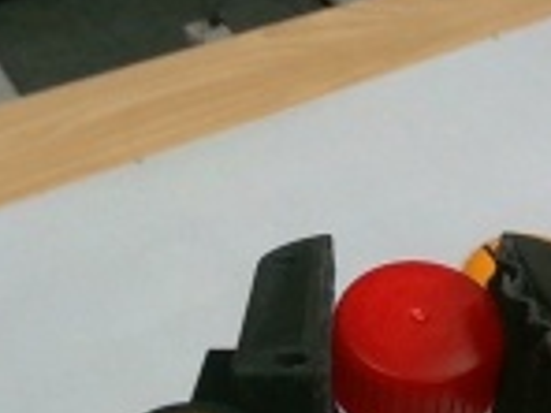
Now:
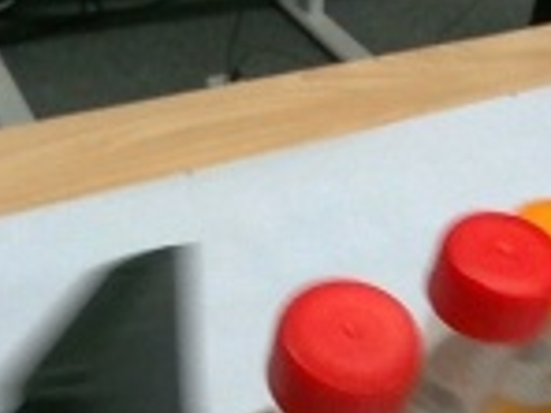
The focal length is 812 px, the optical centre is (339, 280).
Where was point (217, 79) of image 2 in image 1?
[196, 28]
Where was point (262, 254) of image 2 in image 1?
[222, 250]
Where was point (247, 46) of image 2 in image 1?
out of view
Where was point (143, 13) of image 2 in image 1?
out of view
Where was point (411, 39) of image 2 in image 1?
out of view
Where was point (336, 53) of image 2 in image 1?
out of view
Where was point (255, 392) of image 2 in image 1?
out of view
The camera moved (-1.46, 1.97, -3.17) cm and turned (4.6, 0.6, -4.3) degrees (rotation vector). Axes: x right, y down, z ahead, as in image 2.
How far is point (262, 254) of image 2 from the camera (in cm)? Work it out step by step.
Same point in image 1: (222, 250)
Lens distortion: small
Without the rotation = (222, 250) rotated by (-4.6, -0.6, 4.3) degrees = (213, 306)
Shift in y = 306 - 254 = 52 px
Pixels from centre = 306 - 280 = 26 px
Depth = (focal length * move down - pixels from centre * move ahead) / shift = (812 * 1.97 - 26 * (-3.17)) / 52 = (1599.64 - (-82.42)) / 52 = 1682.06 / 52 = 32.3 cm
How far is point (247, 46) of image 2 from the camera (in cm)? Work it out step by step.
Same point in image 1: out of view, so can't triangulate
Depth ~ 182.1 cm
